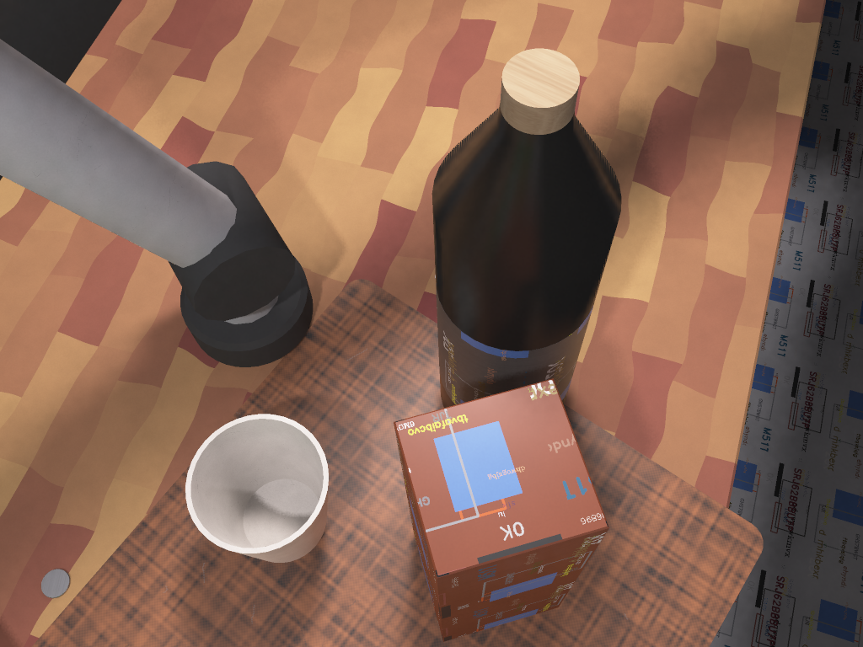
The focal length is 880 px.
From the camera, how far is the bottle @ [521, 236]?
(1) 655 mm
(2) 378 mm
2
Estimate the camera's range to the box @ [499, 506].
(1) 370 mm
(2) 264 mm
1
The spot at pixel [527, 200] or the cup @ [260, 488], farther from camera?
(1) the spot at pixel [527, 200]
(2) the cup @ [260, 488]
2
Distance of the coin @ [56, 583] from the lens?
(1) 165 mm
(2) 562 mm
(3) 90 mm
(4) 305 mm
2
Between the spot at pixel [691, 629] and the spot at pixel [788, 72], which is further from where the shot was taken?
(1) the spot at pixel [788, 72]
(2) the spot at pixel [691, 629]
1
